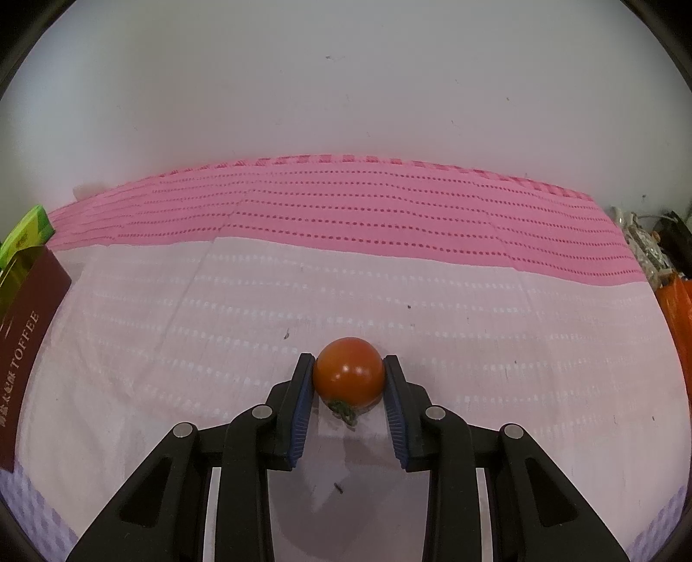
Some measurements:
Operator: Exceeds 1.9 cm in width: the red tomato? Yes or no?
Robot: yes
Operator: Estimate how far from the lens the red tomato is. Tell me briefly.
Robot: The camera sees the red tomato at a depth of 10.1 cm.
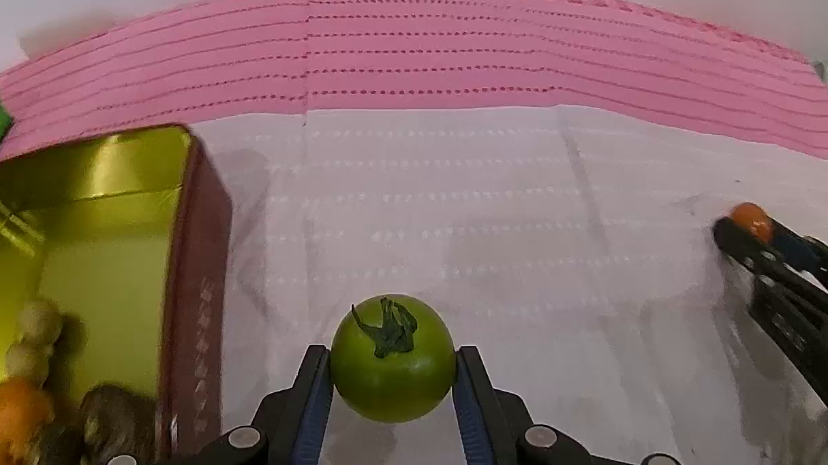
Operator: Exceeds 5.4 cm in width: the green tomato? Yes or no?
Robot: no
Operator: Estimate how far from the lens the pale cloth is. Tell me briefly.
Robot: The camera sees the pale cloth at a depth of 19.8 cm.
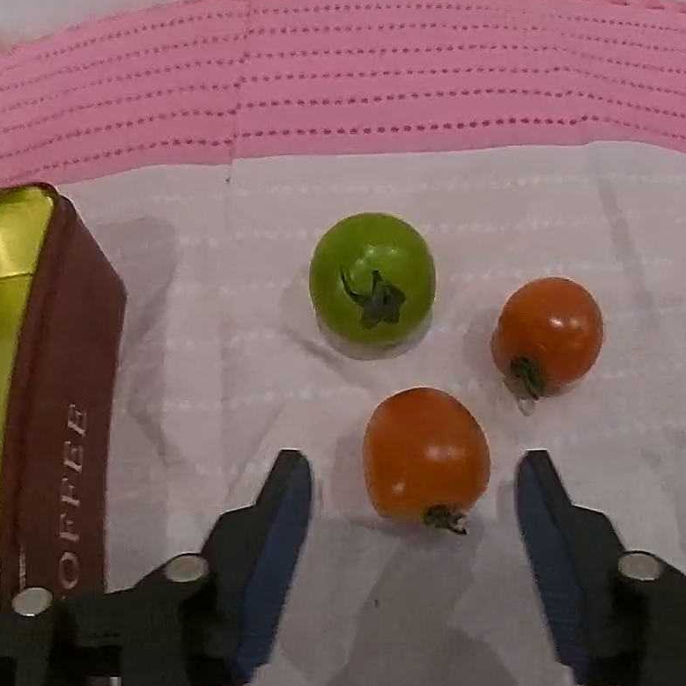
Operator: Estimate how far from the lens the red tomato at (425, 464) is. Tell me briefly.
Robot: The camera sees the red tomato at (425, 464) at a depth of 12.4 cm.
